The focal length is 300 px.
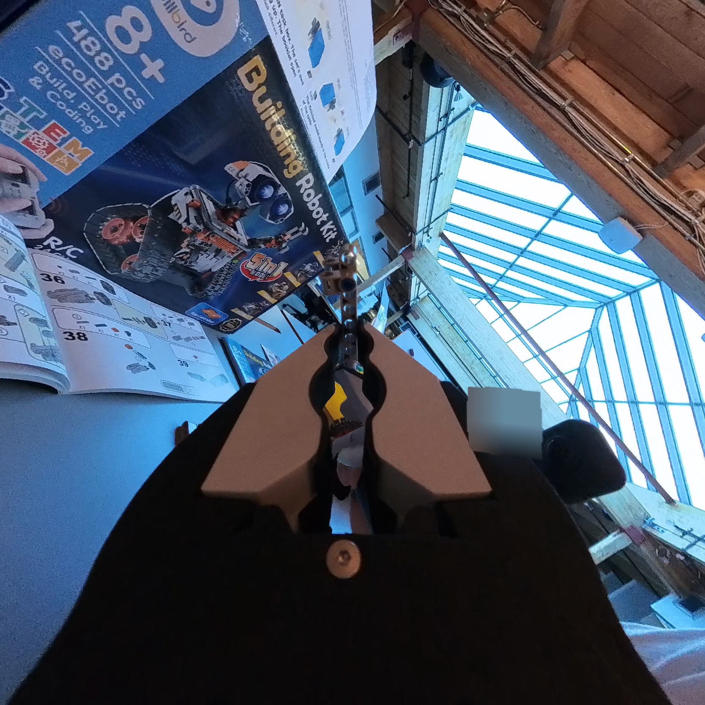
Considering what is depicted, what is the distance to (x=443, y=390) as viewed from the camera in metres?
0.092

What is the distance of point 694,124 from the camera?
1.965m

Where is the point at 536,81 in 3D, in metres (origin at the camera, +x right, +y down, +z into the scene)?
(1.394, -2.054, 2.244)

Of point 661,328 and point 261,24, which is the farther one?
point 661,328

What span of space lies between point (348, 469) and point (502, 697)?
0.195 m

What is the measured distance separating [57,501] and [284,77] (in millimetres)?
287

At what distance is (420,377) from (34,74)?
24.2 centimetres

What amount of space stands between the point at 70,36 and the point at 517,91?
3230mm

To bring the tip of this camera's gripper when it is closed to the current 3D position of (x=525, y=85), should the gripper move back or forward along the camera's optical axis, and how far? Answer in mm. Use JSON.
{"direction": "forward", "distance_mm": 2148}

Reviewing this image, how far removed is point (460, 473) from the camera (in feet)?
0.222

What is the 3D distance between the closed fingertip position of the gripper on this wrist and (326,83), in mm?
396

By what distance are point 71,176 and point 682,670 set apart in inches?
22.45

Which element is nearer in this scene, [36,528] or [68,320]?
[36,528]

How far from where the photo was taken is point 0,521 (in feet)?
0.390

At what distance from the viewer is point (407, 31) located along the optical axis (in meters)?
2.707

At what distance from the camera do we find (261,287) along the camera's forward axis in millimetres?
383

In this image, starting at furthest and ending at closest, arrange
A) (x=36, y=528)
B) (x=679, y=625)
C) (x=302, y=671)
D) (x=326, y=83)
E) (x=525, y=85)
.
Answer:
(x=679, y=625) > (x=525, y=85) > (x=326, y=83) > (x=36, y=528) > (x=302, y=671)

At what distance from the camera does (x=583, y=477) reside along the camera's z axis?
0.581 ft

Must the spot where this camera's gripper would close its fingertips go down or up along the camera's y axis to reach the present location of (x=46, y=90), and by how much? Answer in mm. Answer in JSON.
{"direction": "up", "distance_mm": 124}

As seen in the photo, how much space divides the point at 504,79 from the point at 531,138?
51.2 cm

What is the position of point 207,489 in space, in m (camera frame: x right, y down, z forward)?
(-0.032, 0.030, 0.065)

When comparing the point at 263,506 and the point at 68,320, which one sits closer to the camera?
the point at 263,506

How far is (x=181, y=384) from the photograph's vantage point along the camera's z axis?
0.873ft

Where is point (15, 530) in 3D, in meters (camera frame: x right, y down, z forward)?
(-0.138, 0.073, 0.121)

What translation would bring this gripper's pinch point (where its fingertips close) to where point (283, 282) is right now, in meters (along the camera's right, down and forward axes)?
(-0.093, -0.080, 0.248)

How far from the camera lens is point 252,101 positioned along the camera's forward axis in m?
0.208

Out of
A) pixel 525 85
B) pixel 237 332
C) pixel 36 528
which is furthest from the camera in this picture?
pixel 525 85
